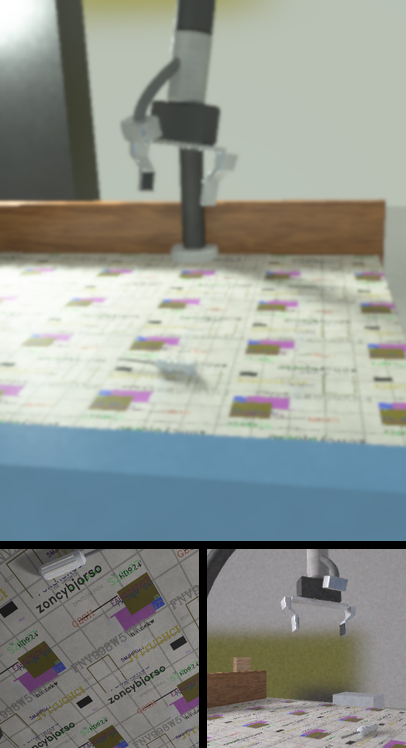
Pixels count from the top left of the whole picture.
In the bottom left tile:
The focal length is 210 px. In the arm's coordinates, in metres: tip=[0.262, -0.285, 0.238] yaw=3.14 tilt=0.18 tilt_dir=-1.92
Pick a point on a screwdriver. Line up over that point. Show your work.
Screwdriver: pixel (64, 564)
Going straight down, the gripper lands at: (116, 626)
Error right in the image ≈ -0.055 m
Error up in the image ≈ 0.070 m
Image right, in the arm's axes = (cos(yaw), sin(yaw)) = (cos(3.14), sin(3.14)) = (-1.000, 0.002)
Image up, in the arm's axes = (-sin(yaw), cos(yaw)) = (-0.002, -1.000)
Move = error right × image right + error up × image up = -0.055 × (-1.000, 0.002) + 0.070 × (-0.002, -1.000) = (0.055, -0.070) m
Goal = tip + move = (0.262, -0.285) + (0.055, -0.070) = (0.317, -0.355) m
Length of the move = √(0.055² + (-0.070)²) = 0.089 m
Already lined up (within 0.02 m)? 0.089 ≥ 0.02, so no
